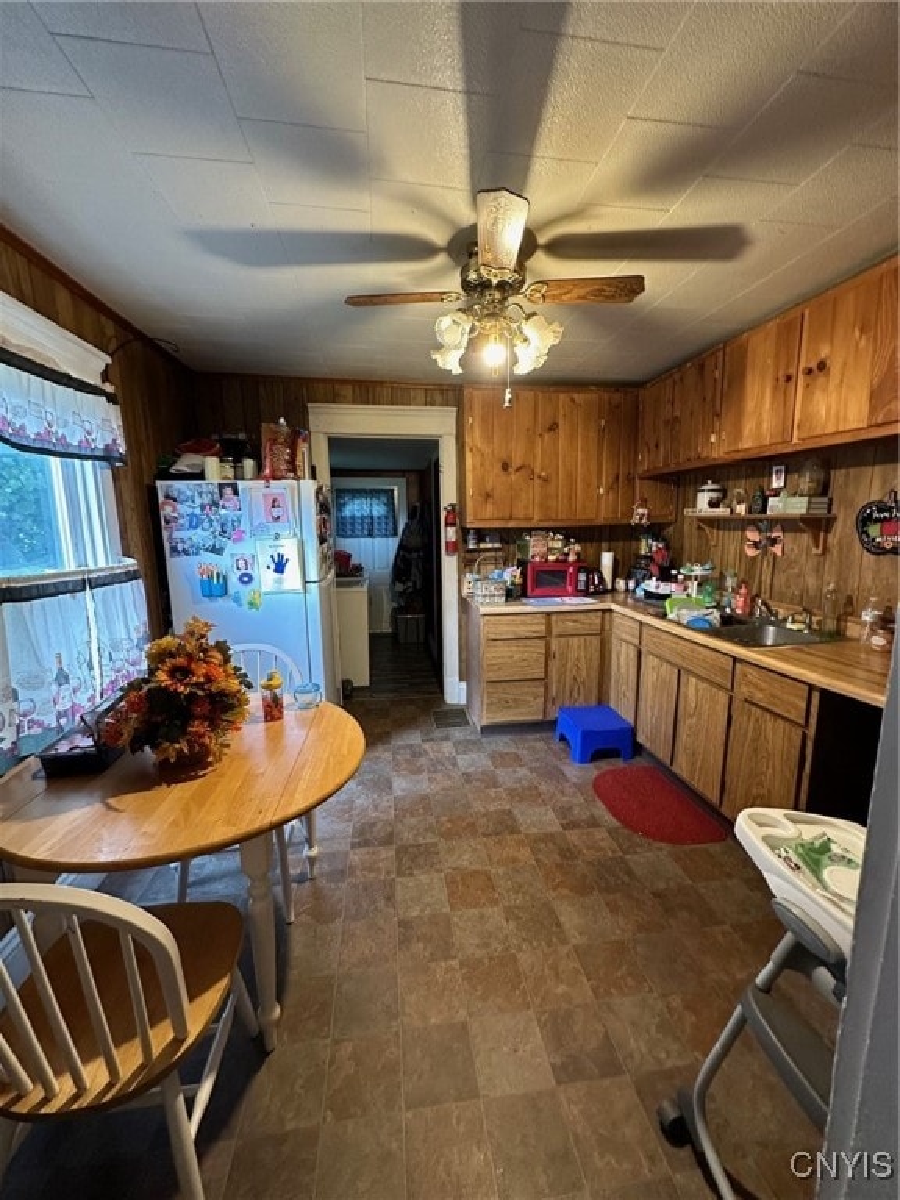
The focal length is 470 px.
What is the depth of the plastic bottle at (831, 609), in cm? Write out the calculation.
Edge pixels: (831, 582), (830, 635)
True size: about 24.9 cm
Size in the image = sqrt((831 - 830)^2 + (635 - 582)^2) = 53 px
Depth = focal length * true size / size in the image = 470 * 24.9 / 53 = 220.8 cm
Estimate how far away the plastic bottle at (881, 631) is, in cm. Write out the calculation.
Edge pixels: (887, 605), (880, 651)
True size: about 19.4 cm
Size in the image = sqrt((887 - 880)^2 + (651 - 605)^2) = 47 px
Depth = focal length * true size / size in the image = 470 * 19.4 / 47 = 194.0 cm
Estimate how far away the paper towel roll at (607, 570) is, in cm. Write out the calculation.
Edge pixels: (607, 550), (607, 590)
True size: about 29.9 cm
Size in the image = 590 - 550 = 40 px
Depth = focal length * true size / size in the image = 470 * 29.9 / 40 = 351.3 cm
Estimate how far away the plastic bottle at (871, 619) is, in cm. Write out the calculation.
Edge pixels: (875, 596), (864, 642)
True size: about 20.5 cm
Size in the image = sqrt((875 - 864)^2 + (642 - 596)^2) = 47 px
Depth = focal length * true size / size in the image = 470 * 20.5 / 47 = 205.0 cm
